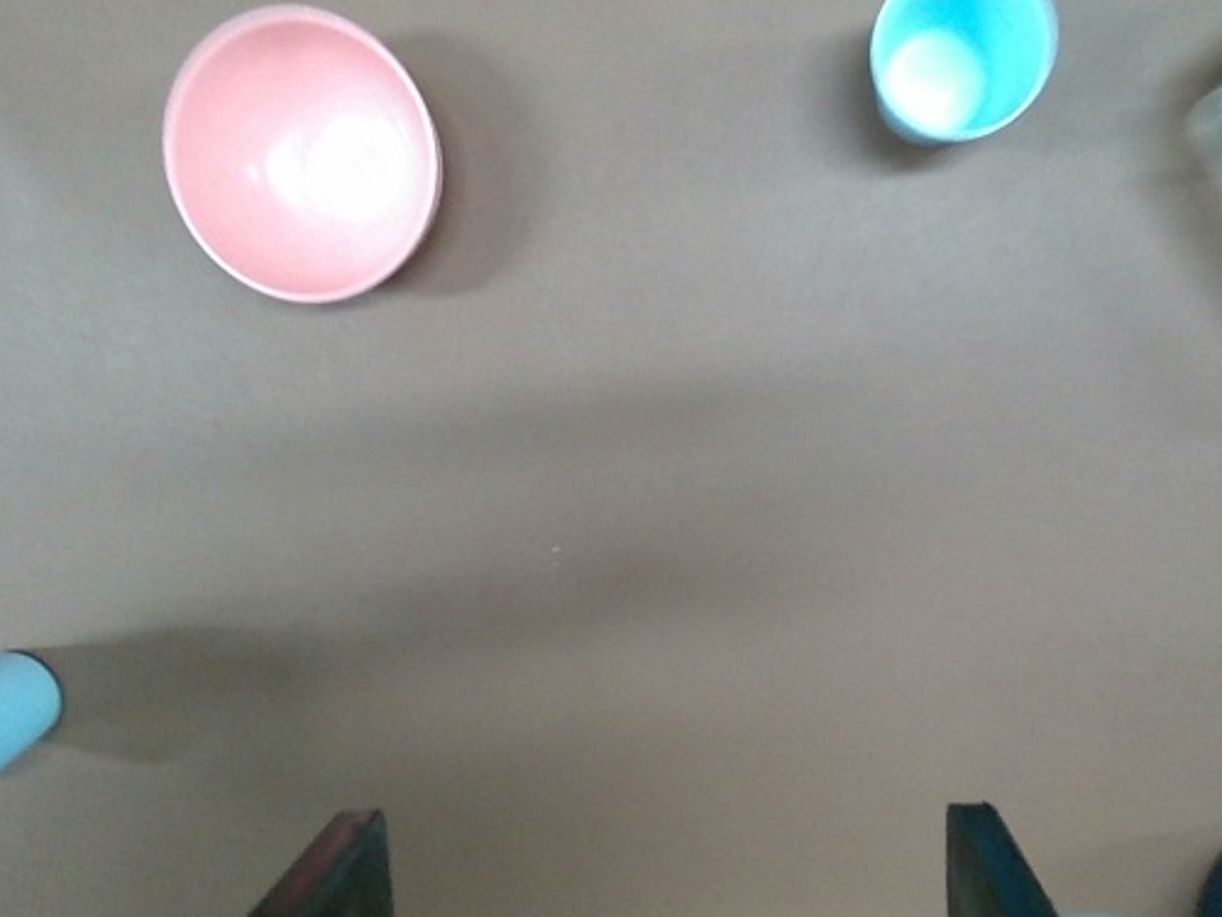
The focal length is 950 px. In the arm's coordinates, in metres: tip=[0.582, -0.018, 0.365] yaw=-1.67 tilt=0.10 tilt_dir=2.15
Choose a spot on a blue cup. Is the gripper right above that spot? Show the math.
Blue cup: pixel (964, 40)
Going straight down, the gripper lands at: (758, 465)
Offset right in the picture ~ 0.105 m
Offset up in the picture ~ 0.217 m
Picture right, in the arm's axes = (cos(yaw), sin(yaw)) = (cos(-1.67), sin(-1.67)) = (-0.099, -0.995)
Picture up, in the arm's axes = (-sin(yaw), cos(yaw)) = (0.995, -0.099)
Move = offset right * picture right + offset up * picture up = 0.105 * (-0.099, -0.995) + 0.217 * (0.995, -0.099) = (0.206, -0.126) m
Goal = tip + move = (0.582, -0.018) + (0.206, -0.126) = (0.788, -0.144) m
Distance to move = sqrt(0.206**2 + (-0.126)**2) = 0.241 m
Lined up (within 0.02 m)? 0.241 >= 0.02, so no
